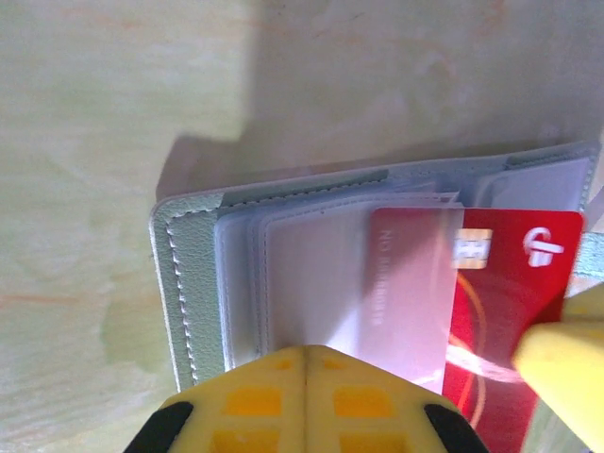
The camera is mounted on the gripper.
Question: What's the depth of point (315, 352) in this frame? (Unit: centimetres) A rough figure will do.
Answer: ~8 cm

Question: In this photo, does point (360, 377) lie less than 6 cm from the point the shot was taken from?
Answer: no

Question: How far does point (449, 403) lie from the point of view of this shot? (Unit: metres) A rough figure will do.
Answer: ~0.06 m

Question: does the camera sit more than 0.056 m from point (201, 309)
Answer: yes

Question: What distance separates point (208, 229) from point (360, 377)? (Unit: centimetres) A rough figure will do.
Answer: ~4 cm

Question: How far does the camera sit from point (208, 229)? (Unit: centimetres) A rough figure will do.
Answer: ~8 cm

